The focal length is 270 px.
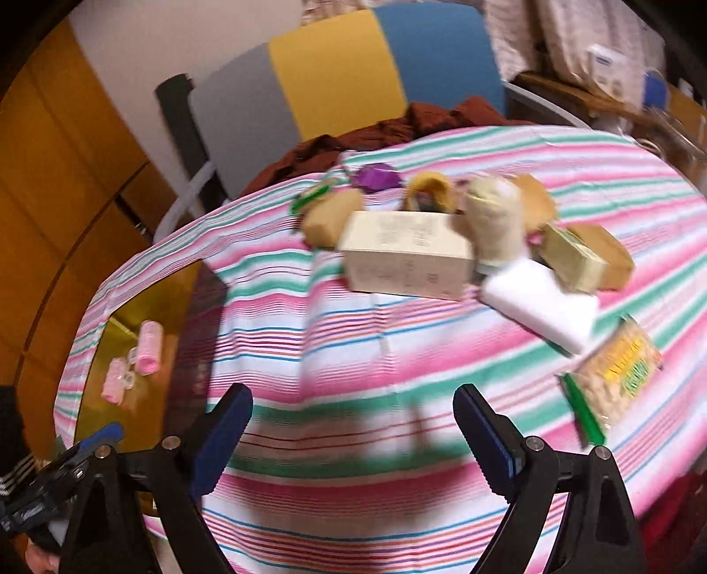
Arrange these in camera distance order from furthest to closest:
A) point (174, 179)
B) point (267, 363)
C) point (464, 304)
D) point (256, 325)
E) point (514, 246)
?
point (174, 179), point (256, 325), point (267, 363), point (464, 304), point (514, 246)

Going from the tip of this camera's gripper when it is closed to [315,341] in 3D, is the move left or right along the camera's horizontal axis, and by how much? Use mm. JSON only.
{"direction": "left", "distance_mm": 32}

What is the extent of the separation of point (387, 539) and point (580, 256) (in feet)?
0.77

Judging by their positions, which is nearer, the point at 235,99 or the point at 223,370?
the point at 223,370

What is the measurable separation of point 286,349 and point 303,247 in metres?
0.14

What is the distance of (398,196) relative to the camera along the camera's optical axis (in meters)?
0.31

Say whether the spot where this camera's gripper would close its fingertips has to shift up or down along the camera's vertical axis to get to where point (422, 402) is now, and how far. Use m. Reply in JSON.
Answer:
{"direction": "down", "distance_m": 0.027}

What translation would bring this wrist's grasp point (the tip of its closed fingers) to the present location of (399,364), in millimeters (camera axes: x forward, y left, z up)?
(64, -33, -4)

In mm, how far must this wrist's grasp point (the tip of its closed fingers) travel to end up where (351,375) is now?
70

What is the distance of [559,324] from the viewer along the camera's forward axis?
154mm

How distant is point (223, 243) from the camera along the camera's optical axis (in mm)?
369

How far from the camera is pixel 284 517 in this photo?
15.0 centimetres

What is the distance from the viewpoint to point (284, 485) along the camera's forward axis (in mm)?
165

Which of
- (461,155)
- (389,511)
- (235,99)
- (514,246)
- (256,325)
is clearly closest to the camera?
(389,511)

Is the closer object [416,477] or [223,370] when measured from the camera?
[416,477]

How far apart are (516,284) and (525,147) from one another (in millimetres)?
312

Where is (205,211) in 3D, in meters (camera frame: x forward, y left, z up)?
(1.078, 0.684, 0.458)

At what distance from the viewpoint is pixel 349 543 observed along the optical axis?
5.09 inches

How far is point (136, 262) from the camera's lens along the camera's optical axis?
20.79 inches

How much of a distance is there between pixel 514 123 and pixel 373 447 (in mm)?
535

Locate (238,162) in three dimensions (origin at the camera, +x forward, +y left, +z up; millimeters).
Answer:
(856, 429, 555)

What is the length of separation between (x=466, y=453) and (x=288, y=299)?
0.694 feet

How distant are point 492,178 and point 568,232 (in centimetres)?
10.5

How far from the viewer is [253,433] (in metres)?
0.19

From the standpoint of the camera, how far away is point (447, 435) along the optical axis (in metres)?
0.15

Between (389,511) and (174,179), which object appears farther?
(174,179)

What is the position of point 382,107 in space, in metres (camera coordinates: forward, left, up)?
(0.702, -0.096, 0.658)
